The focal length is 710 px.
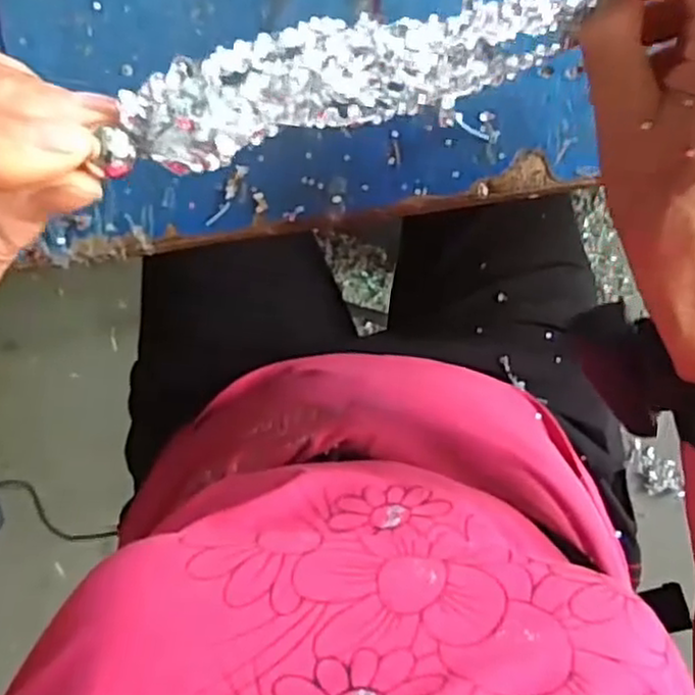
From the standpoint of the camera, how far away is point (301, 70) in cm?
19.1

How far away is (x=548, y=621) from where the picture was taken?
251 millimetres

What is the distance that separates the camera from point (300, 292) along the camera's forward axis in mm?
501

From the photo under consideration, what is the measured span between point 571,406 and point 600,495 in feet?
0.201

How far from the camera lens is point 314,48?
7.66 inches

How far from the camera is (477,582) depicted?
0.865 ft

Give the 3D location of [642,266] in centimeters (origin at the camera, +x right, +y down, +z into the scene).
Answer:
(11.4, -3.1, 26.3)

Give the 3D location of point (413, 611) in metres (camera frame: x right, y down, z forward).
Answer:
(0.025, 0.091, 0.251)

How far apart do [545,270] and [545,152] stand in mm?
174

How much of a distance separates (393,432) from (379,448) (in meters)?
0.012

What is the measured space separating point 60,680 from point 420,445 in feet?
0.680

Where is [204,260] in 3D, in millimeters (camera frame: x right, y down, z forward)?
(-98, -63, 514)

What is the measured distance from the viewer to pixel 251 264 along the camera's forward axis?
494 millimetres

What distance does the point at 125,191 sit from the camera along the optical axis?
0.352 metres

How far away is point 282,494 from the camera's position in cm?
34.1

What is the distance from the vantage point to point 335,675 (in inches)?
9.01
